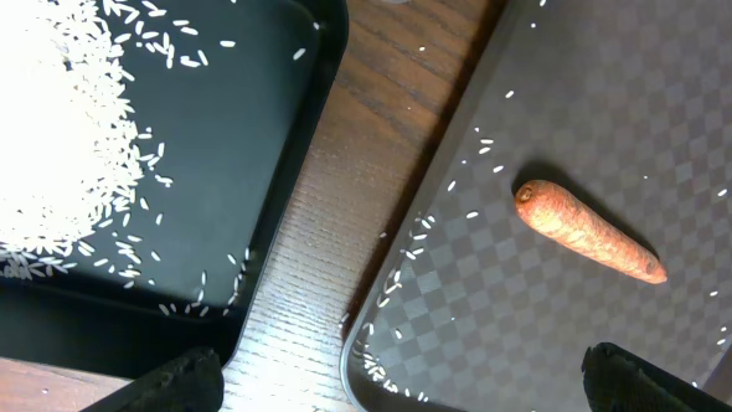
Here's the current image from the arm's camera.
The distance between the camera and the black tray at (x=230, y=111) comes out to 18.6 cm.
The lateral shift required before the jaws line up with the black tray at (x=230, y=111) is 7.8 cm to the left.
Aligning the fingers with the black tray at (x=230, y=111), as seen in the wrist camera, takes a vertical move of 3.7 cm up.
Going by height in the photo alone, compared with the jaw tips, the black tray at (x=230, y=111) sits higher.
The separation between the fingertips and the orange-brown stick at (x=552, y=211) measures 14.7 cm.
